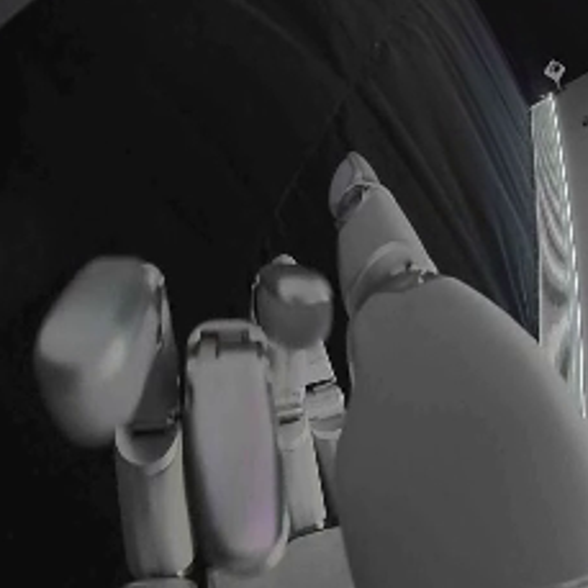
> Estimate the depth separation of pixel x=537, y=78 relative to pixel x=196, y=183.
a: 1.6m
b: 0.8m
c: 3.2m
a
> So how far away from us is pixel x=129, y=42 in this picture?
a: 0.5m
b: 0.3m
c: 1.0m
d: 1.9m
a
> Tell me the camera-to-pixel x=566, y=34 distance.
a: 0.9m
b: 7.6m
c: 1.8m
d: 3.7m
c
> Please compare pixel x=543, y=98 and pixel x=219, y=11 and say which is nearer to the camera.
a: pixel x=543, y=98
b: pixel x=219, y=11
b
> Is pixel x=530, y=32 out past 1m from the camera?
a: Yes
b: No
a
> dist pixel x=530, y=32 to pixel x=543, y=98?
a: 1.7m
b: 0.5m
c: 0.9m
b
